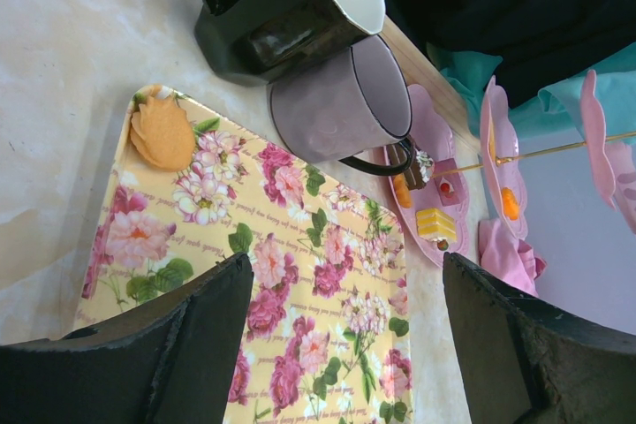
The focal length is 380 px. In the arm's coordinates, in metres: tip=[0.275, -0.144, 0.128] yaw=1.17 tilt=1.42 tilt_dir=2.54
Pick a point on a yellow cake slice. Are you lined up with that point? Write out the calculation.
Yellow cake slice: pixel (437, 229)
Spot straight below the gripper: (184, 301)
Error right in the picture ≈ 0.295 m
Error up in the picture ≈ 0.138 m
Picture right, in the arm's axes = (cos(yaw), sin(yaw)) = (cos(1.17), sin(1.17)) = (0.390, 0.921)
Picture up, in the arm's axes = (-sin(yaw), cos(yaw)) = (-0.921, 0.390)
Move = error right × picture right + error up × picture up = 0.295 × (0.390, 0.921) + 0.138 × (-0.921, 0.390) = (-0.012, 0.326) m
Target = tip + move = (0.275, -0.144) + (-0.012, 0.326) = (0.263, 0.182) m
Length of the move = √((-0.012)² + 0.326²) = 0.326 m
Lined up (within 0.02 m)? 0.326 ≥ 0.02, so no
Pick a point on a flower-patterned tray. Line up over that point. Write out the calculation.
Flower-patterned tray: pixel (322, 371)
Spot straight below the gripper: (184, 301)
Error right in the picture ≈ 0.121 m
Error up in the picture ≈ -0.030 m
Picture right, in the arm's axes = (cos(yaw), sin(yaw)) = (cos(1.17), sin(1.17)) = (0.390, 0.921)
Picture up, in the arm's axes = (-sin(yaw), cos(yaw)) = (-0.921, 0.390)
Move = error right × picture right + error up × picture up = 0.121 × (0.390, 0.921) + (-0.030) × (-0.921, 0.390) = (0.075, 0.100) m
Target = tip + move = (0.275, -0.144) + (0.075, 0.100) = (0.350, -0.044) m
Length of the move = √(0.075² + 0.100²) = 0.125 m
Already lined up (within 0.02 m)? 0.125 ≥ 0.02, so no
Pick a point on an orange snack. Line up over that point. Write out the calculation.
Orange snack: pixel (512, 205)
Spot straight below the gripper: (184, 301)
Error right in the picture ≈ 0.321 m
Error up in the picture ≈ 0.155 m
Picture right, in the arm's axes = (cos(yaw), sin(yaw)) = (cos(1.17), sin(1.17)) = (0.390, 0.921)
Picture up, in the arm's axes = (-sin(yaw), cos(yaw)) = (-0.921, 0.390)
Move = error right × picture right + error up × picture up = 0.321 × (0.390, 0.921) + 0.155 × (-0.921, 0.390) = (-0.018, 0.356) m
Target = tip + move = (0.275, -0.144) + (-0.018, 0.356) = (0.257, 0.212) m
Length of the move = √((-0.018)² + 0.356²) = 0.356 m
Already lined up (within 0.02 m)? 0.356 ≥ 0.02, so no
